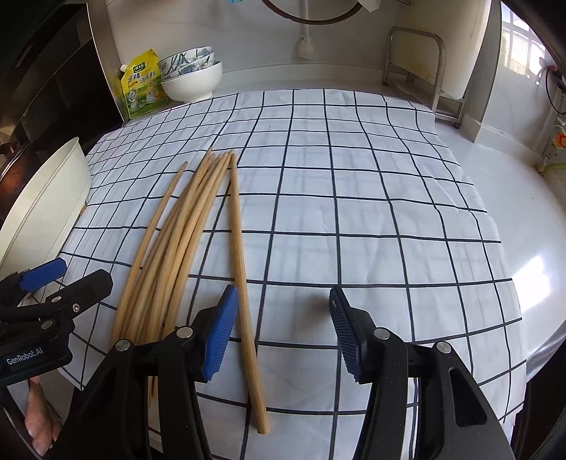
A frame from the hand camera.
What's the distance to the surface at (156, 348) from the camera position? approx. 6.9 cm
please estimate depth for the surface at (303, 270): approx. 13.9 cm
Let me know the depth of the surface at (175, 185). approx. 19.7 cm
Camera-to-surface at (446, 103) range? approx. 24.8 cm
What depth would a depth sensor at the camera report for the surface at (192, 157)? approx. 22.5 cm
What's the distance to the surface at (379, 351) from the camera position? approx. 6.7 cm
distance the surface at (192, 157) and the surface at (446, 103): approx. 42.9 cm
